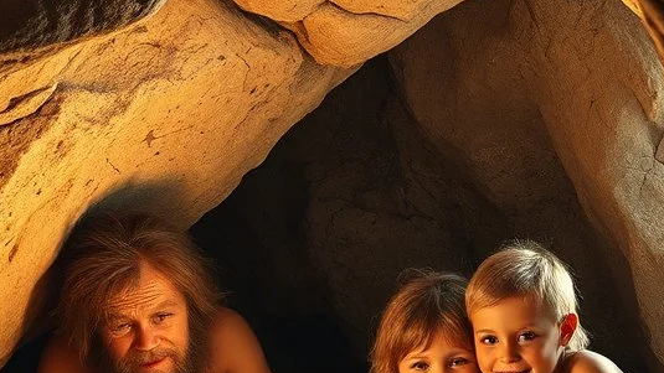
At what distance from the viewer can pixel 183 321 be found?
5.19 meters

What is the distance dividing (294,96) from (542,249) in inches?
38.6

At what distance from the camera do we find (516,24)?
17.0 ft

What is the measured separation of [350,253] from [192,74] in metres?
1.84

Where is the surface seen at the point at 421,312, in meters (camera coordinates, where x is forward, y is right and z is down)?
(4.90, 0.30, 0.43)

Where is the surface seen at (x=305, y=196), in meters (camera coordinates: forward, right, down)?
(6.22, -0.11, 0.04)

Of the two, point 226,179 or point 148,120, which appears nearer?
point 148,120

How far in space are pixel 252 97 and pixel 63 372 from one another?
50.1 inches

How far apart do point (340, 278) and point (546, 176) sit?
102 centimetres

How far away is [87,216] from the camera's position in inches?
198

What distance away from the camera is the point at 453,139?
564cm

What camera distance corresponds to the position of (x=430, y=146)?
5920 millimetres

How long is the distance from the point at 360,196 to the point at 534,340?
1.56 meters

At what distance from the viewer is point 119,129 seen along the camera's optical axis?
14.3 ft

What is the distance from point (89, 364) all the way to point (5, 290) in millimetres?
763

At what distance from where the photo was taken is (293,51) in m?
4.68

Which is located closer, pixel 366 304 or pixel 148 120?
pixel 148 120

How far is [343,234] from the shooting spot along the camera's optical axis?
240 inches

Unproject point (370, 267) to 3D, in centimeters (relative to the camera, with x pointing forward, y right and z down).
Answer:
(609, 16, 34)

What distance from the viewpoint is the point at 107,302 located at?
16.2ft

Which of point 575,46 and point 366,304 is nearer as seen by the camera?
point 575,46
